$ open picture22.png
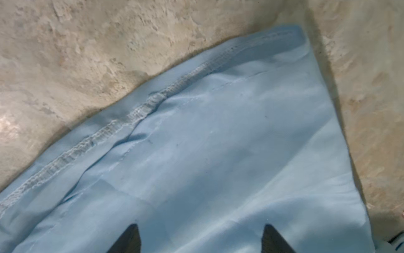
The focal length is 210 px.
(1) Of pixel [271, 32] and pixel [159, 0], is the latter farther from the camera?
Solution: Nope.
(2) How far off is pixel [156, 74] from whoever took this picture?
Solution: 11.7 centimetres.
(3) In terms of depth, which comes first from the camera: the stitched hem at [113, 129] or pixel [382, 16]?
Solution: The stitched hem at [113, 129].
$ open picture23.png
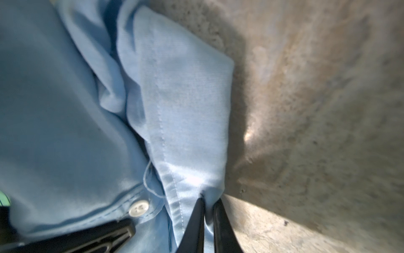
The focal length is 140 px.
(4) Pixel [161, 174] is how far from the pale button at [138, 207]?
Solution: 3.0 centimetres.
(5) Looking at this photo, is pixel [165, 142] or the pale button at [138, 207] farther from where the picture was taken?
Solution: The pale button at [138, 207].
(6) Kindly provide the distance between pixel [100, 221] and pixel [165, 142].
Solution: 6.1 centimetres.
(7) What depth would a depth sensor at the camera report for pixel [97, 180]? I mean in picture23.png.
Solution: 7.1 centimetres.
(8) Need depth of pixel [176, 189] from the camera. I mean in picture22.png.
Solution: 16.2 centimetres.
